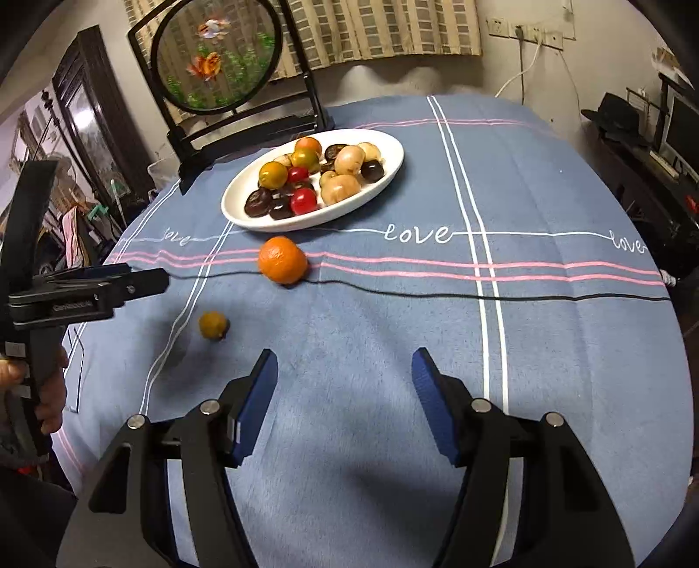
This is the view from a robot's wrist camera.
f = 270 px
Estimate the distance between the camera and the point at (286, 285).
About 9.9 inches.
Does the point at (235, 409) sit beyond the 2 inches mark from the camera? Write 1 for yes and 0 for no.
1
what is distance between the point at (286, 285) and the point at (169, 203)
Best guess: 17.5 inches.
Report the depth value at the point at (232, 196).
It's about 13.7 inches away.
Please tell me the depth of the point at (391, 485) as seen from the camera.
Roughly 5.0 inches from the viewpoint.
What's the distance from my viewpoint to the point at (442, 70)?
29.3 inches or so.
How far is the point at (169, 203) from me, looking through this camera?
It's 18.9 inches away.
